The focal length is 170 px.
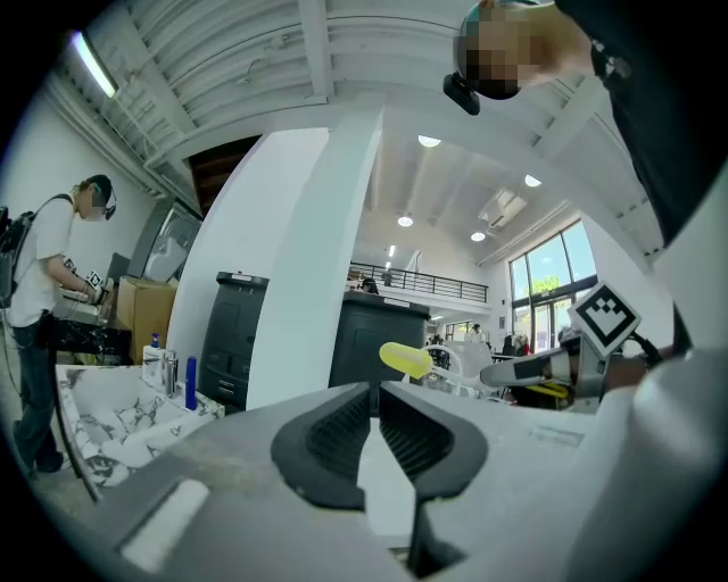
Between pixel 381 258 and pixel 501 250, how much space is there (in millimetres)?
4426

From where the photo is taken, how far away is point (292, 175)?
125.5 cm

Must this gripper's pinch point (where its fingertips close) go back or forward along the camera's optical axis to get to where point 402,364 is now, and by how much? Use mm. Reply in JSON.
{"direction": "forward", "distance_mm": 163}

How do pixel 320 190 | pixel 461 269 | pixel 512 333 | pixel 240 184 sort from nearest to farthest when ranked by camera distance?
pixel 320 190 → pixel 240 184 → pixel 512 333 → pixel 461 269

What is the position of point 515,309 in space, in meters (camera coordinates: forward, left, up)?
(4.943, -5.111, -0.416)

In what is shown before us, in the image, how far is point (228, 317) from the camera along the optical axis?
780 millimetres

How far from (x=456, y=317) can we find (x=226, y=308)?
7.173 m

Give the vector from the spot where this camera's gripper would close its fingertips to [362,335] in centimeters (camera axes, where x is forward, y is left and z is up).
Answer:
(66.2, 4.1, -12.1)

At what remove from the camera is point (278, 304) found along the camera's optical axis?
48.6 centimetres

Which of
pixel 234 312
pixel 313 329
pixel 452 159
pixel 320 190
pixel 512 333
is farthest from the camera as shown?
pixel 512 333

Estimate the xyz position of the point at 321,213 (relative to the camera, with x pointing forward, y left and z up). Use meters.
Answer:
(0.559, 0.170, 0.300)

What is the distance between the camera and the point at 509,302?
5.168 m

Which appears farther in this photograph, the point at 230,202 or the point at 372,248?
the point at 372,248

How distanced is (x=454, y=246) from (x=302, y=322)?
7181mm

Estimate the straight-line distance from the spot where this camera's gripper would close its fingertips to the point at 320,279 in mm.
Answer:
442

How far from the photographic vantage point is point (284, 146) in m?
1.155

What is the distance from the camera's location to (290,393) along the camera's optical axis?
0.431 meters

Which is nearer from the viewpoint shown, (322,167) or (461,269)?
(322,167)

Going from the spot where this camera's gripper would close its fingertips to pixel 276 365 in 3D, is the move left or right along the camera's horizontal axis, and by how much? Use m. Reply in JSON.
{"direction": "left", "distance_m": 0.278}

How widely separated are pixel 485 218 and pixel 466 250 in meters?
1.795

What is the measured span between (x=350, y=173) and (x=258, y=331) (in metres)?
0.679

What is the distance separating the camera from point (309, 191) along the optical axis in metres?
0.580

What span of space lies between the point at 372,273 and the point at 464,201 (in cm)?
397.4

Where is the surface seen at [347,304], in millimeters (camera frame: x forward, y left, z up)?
(794, 102, -30)

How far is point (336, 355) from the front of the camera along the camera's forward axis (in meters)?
0.742

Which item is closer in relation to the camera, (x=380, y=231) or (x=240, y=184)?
(x=240, y=184)

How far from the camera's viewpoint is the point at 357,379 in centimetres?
72.9
